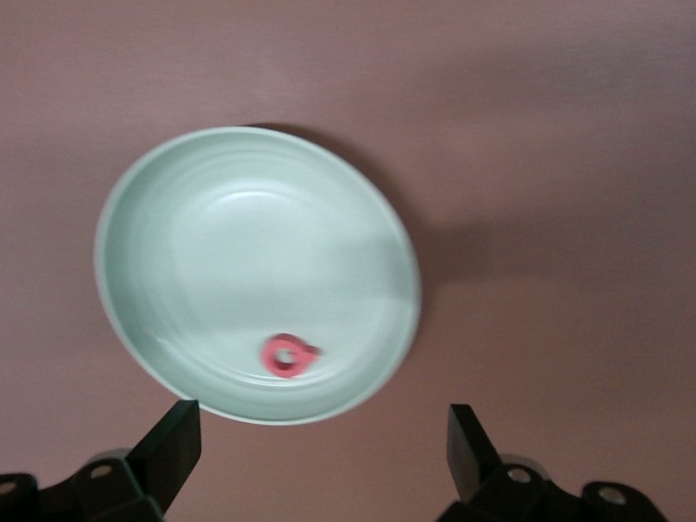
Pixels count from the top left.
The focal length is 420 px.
| farther of the spot at (x=465, y=60) and the red letter @ (x=288, y=355) | The red letter @ (x=288, y=355). |
| the mint plate @ (x=175, y=208) depth estimate | 263mm. |
| the spot at (x=177, y=198) depth value | 260mm. |
| true distance the spot at (x=393, y=259) to the mint plate @ (x=175, y=208) | 139mm. |
| the red letter @ (x=288, y=355) / the spot at (x=422, y=48) distance | 208mm. |
| the spot at (x=541, y=360) depth from viewpoint | 286mm. |
| depth to the spot at (x=422, y=48) | 224mm. |
